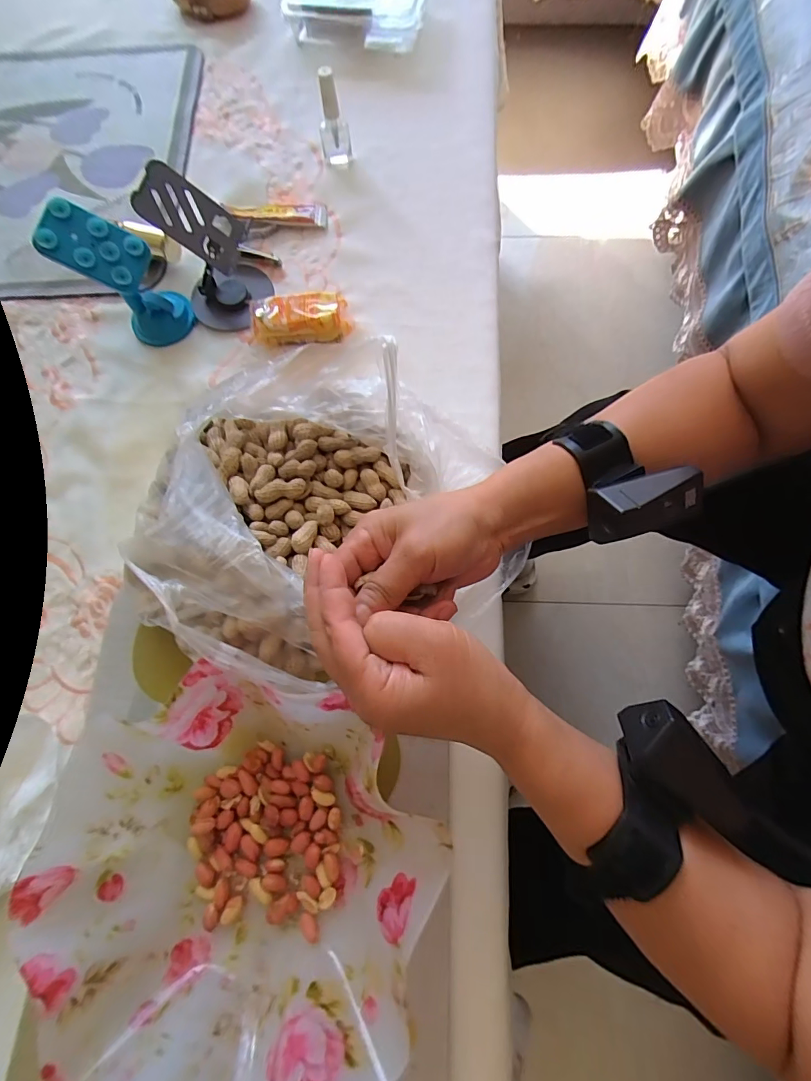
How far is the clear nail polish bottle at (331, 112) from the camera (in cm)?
47.2
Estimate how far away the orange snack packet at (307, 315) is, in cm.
43.3
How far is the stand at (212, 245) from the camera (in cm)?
40.8
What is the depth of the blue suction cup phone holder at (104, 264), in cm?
40.8
